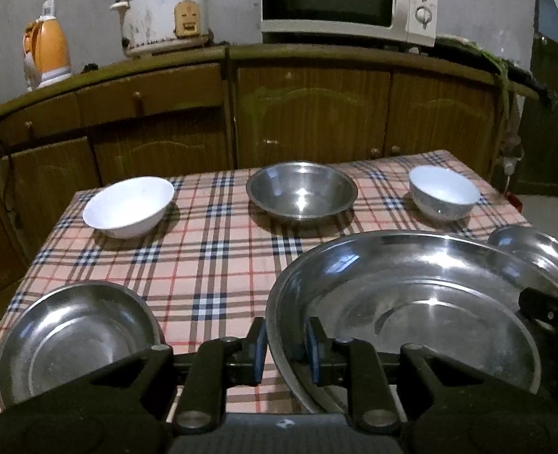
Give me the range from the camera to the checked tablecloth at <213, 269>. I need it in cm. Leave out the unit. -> 40.0
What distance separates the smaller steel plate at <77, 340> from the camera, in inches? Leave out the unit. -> 11.6
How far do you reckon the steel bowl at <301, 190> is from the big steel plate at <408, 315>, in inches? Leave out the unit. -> 13.9
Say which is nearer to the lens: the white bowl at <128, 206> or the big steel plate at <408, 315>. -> big steel plate
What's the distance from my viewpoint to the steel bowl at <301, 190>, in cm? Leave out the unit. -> 52.7
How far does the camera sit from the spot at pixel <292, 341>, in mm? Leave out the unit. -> 160
